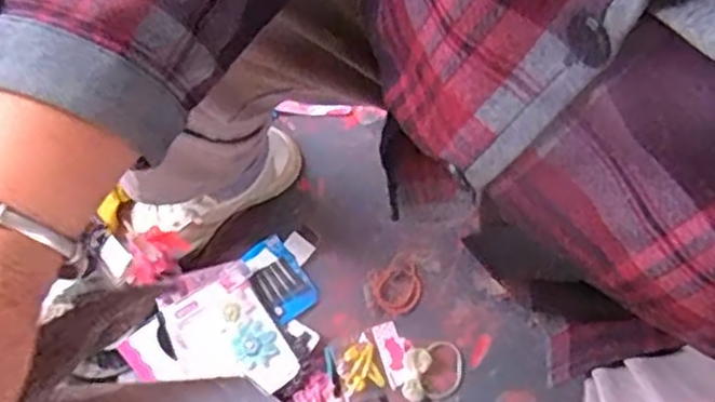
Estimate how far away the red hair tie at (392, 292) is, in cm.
79.5
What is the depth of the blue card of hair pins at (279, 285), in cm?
79.3
